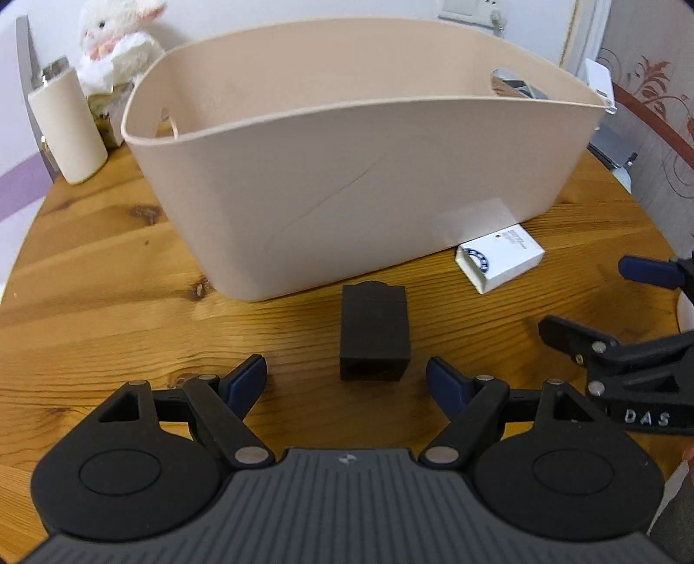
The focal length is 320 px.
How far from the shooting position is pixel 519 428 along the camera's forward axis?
13.9 centimetres

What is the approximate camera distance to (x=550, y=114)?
119 mm

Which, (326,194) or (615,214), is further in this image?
(615,214)

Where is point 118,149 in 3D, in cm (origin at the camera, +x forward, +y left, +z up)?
(30.2, 28.6, 16.5)

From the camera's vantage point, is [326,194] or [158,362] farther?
[158,362]

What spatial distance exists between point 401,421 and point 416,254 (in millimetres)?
95

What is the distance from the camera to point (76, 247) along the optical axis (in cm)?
21.0

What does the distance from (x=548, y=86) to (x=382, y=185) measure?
20.4 cm

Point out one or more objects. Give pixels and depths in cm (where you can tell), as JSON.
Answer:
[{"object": "wooden table", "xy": [108, 277], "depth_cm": 19.2}, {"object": "white plush toy", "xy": [117, 47]}, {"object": "white box", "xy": [498, 257], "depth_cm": 18.9}, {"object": "cream flask", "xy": [67, 126]}, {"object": "small black box", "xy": [374, 332], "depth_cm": 13.8}]

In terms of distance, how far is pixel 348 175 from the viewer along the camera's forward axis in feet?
0.38

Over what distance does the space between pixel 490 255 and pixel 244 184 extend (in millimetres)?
153

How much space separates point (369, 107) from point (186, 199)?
0.07 meters

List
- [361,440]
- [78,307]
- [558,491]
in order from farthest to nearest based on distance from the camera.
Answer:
[78,307] → [361,440] → [558,491]

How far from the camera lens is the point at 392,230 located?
6.14 inches

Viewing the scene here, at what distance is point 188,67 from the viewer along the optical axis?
0.19 meters

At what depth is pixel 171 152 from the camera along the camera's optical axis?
0.08 meters

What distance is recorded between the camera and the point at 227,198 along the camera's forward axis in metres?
0.10

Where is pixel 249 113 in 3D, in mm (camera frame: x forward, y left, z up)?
(251, 88, 149)
